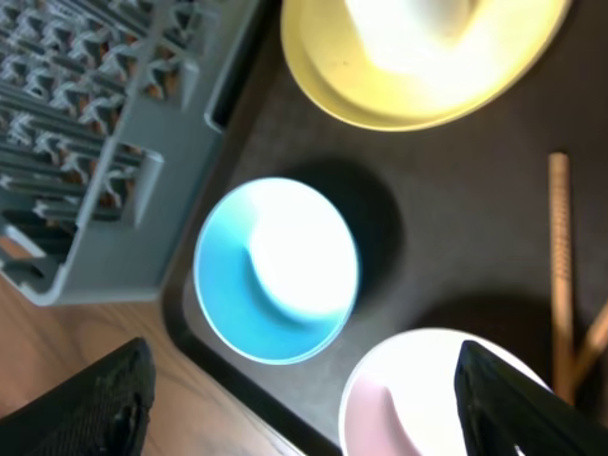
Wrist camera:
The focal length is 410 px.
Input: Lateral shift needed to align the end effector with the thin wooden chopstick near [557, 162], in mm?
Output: right: 149 mm
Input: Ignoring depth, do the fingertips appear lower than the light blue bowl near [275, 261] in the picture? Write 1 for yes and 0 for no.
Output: 1
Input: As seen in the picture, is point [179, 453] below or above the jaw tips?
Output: below
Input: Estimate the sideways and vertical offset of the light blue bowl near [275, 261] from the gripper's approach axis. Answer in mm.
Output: left: 19 mm / down: 84 mm
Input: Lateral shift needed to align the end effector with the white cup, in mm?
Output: right: 68 mm
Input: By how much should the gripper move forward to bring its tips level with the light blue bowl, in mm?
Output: 203 mm
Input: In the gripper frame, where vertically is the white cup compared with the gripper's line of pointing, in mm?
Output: up: 77 mm
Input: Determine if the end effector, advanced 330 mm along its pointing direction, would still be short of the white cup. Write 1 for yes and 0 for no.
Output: 0
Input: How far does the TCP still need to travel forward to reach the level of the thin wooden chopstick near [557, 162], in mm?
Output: 160 mm
